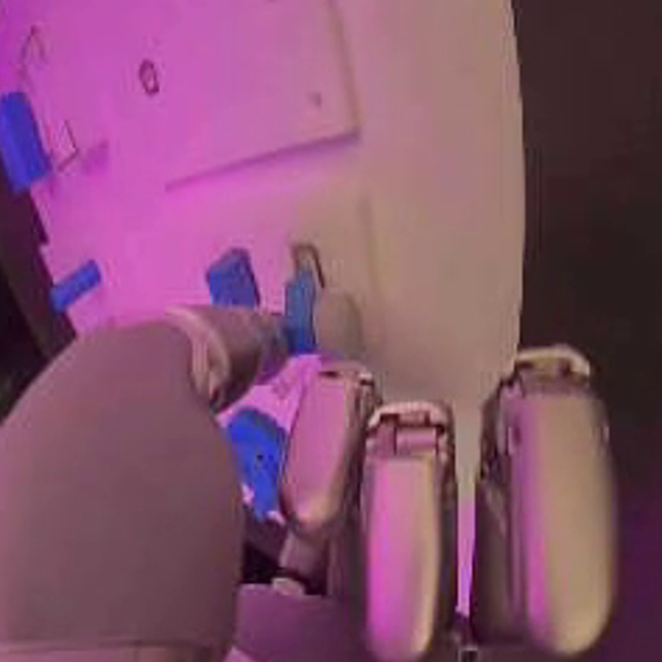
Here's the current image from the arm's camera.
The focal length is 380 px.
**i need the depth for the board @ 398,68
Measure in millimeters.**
About 107mm.

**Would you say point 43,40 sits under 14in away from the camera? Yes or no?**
yes

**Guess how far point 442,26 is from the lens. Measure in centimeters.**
It's about 10cm away.

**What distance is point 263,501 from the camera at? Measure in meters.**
Around 0.24m.

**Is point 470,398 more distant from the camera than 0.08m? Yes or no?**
yes

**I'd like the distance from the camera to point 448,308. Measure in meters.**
0.13m, roughly.

